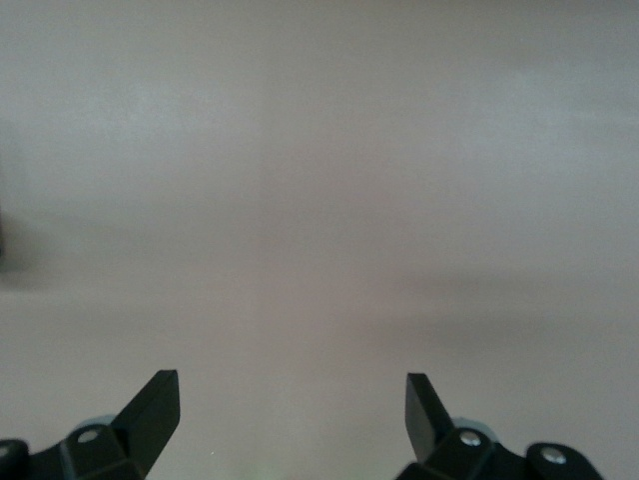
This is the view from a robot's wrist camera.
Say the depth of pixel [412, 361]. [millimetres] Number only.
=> 606
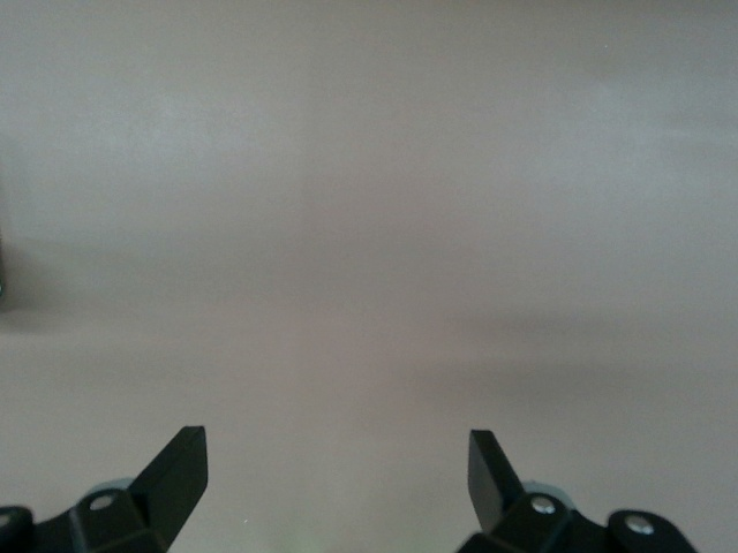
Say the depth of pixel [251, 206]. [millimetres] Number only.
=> 553
